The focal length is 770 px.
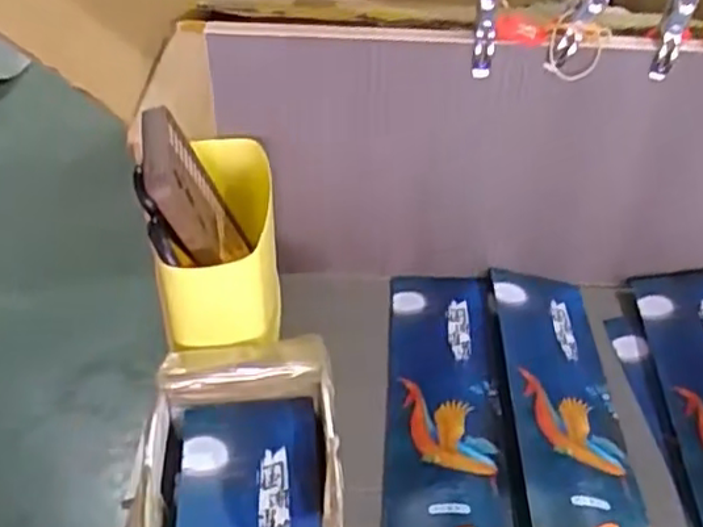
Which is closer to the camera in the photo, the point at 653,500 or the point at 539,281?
the point at 653,500

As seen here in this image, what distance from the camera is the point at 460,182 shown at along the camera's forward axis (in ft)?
1.904

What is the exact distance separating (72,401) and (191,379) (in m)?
1.086

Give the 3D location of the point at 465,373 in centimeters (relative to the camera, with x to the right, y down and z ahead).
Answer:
(7.9, 7.7, 52.8)

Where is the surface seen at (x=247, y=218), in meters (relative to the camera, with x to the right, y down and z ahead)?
(-0.080, -0.034, 0.600)

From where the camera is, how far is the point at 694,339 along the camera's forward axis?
1.764 feet

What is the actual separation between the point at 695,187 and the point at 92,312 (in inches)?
55.30

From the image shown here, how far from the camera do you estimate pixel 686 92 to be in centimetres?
50.7

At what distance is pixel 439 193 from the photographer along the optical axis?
0.591m

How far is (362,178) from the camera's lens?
58.8cm

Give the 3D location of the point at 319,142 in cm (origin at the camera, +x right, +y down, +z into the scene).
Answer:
(-2.3, -8.8, 56.5)

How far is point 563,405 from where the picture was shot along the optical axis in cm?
49.2

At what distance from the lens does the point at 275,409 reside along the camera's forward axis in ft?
1.524

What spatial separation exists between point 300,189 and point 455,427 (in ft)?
0.729

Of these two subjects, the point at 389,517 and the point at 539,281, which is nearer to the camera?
the point at 389,517

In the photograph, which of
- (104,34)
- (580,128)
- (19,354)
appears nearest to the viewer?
(580,128)

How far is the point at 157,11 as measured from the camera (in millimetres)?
1073

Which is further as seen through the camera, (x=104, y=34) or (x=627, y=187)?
(x=104, y=34)

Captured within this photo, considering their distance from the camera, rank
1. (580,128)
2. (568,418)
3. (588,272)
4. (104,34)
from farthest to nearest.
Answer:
(104,34), (588,272), (580,128), (568,418)

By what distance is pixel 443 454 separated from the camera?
47.0cm

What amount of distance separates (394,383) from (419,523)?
0.117 metres

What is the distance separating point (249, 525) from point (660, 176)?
373 mm

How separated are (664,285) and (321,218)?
0.914 ft
